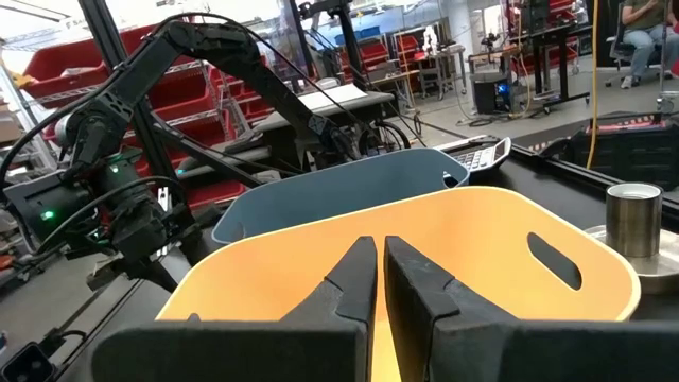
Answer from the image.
Q: From where the camera is, is point (x=16, y=339) the more distant one compared to point (x=515, y=72)?
A: No
Q: depth from camera for point (x=415, y=24)
Roughly is fine.
A: 15ft
Q: Estimate depth: point (x=504, y=91). Roughly is fine.
A: 14ft
Q: depth of point (x=473, y=52) relative to point (x=626, y=175), how much more
Roughly is fine.
A: 9ft
